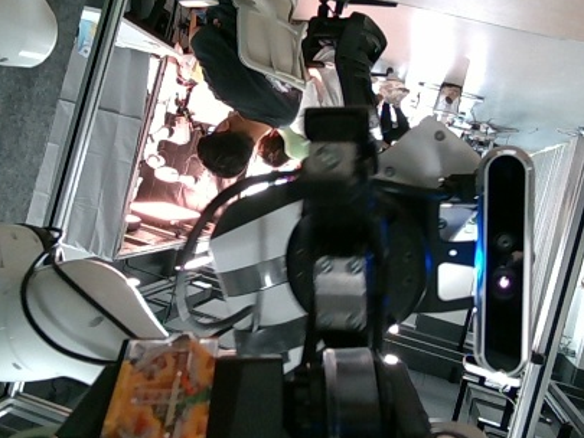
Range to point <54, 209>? 135.1 cm
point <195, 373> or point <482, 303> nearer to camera point <195, 373>
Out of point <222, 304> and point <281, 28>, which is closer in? point <222, 304>
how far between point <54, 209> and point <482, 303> 127.3 cm
